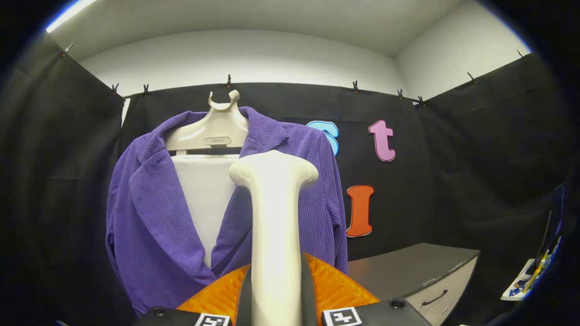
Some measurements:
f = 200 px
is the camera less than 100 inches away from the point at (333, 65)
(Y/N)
Y.

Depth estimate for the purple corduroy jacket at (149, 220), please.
About 9.5 inches.

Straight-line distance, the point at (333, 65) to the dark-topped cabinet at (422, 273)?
About 79.7 inches.

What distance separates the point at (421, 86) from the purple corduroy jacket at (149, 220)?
About 100.7 inches.

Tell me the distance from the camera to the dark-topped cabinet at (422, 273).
About 16.3 inches.

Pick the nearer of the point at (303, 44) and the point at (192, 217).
The point at (192, 217).

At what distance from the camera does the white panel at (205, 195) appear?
About 11.8 inches.

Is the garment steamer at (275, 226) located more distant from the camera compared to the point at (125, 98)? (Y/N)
N.

